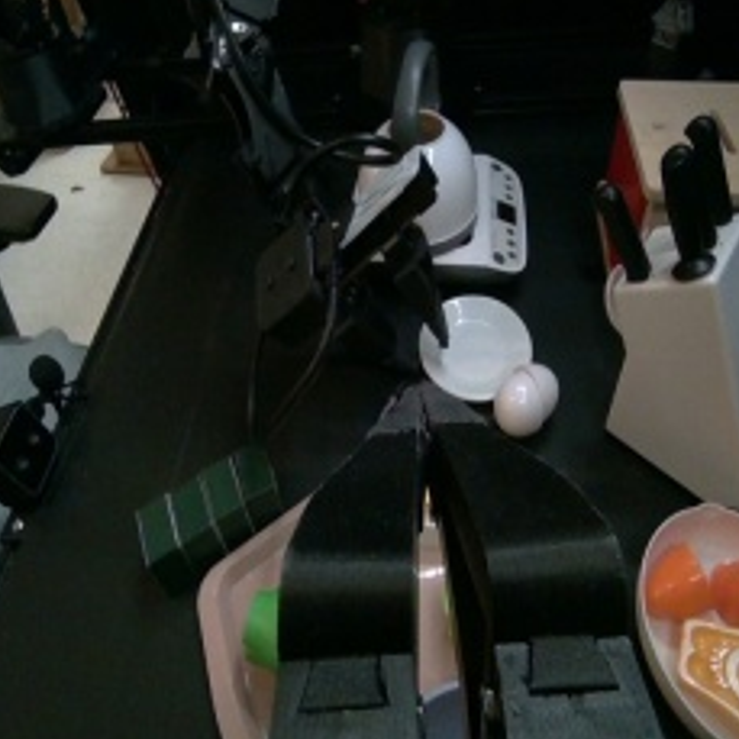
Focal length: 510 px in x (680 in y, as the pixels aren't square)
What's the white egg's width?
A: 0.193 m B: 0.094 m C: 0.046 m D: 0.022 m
C: 0.046 m
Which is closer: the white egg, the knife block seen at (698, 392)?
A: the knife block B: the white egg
A: the knife block
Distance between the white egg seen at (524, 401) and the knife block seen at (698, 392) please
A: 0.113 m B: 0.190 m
A: 0.113 m
